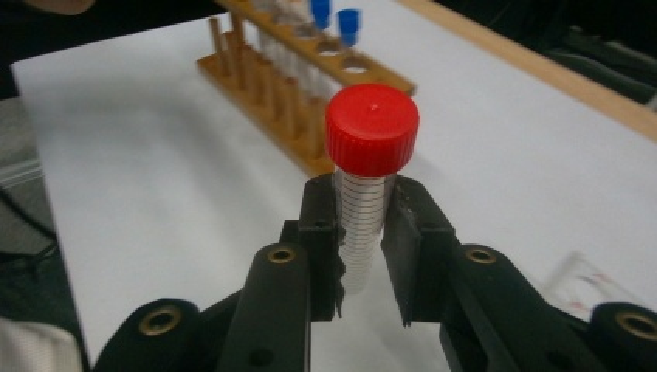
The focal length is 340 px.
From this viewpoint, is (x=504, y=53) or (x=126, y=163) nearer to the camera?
(x=126, y=163)

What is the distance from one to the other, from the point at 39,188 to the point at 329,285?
135.0 cm

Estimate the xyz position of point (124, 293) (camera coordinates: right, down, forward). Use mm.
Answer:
(-133, 71, 219)

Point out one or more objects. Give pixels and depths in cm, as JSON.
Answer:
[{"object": "red-capped tube", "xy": [366, 192], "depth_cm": 7.6}]

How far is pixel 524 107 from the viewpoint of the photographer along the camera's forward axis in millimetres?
366

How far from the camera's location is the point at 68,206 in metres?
0.261

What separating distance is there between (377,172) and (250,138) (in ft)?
0.888

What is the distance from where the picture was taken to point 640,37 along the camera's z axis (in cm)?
161.4

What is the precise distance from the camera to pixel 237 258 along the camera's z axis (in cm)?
23.9

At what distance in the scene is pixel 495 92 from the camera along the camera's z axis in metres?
0.382

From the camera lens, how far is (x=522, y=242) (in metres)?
0.257

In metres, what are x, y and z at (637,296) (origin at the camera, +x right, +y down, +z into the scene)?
(0.215, 0.077, 0.233)

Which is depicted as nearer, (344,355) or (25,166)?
(344,355)

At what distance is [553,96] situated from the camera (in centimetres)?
38.0

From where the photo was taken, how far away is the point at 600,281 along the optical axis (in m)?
0.239

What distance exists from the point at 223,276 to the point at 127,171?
13.7 cm

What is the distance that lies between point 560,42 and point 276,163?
6.459 feet

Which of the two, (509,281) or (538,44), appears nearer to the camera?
(509,281)
